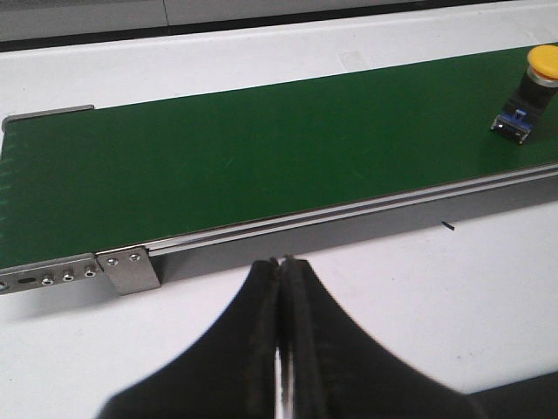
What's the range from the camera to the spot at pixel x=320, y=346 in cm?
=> Depth: 7.3cm.
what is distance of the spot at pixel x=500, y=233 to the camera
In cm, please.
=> It's roughly 40.8cm from the lens.
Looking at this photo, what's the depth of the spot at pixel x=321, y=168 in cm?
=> 35.9cm from the camera.
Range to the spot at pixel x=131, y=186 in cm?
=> That's 34.2cm.
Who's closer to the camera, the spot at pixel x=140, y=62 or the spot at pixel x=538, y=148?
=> It looks like the spot at pixel x=538, y=148 is nearer.
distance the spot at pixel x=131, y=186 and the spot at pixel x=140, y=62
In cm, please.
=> Close to 25.7cm.
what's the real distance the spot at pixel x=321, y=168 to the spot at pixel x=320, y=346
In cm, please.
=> They're about 29.1cm apart.
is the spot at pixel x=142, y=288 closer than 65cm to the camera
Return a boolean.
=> True
